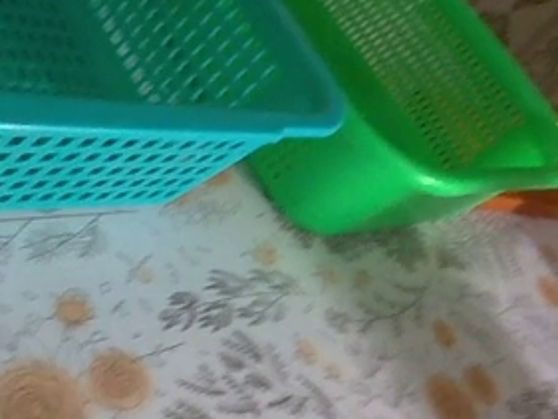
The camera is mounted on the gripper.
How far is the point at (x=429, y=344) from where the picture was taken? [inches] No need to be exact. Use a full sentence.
Relative to the camera, the point at (x=429, y=344) sits at a depth of 19 in.
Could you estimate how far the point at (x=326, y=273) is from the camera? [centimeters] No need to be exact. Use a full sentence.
The z-distance from the camera to the point at (x=326, y=273) is 47 cm.
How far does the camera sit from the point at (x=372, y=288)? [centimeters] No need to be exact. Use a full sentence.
The depth of the point at (x=372, y=288) is 49 cm.
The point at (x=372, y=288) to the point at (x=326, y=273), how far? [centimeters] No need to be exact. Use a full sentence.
A straight line from the point at (x=372, y=288) to the point at (x=326, y=273) would be 4 cm long.
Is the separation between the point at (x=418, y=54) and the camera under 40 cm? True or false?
false
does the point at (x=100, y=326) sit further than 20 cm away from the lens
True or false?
true
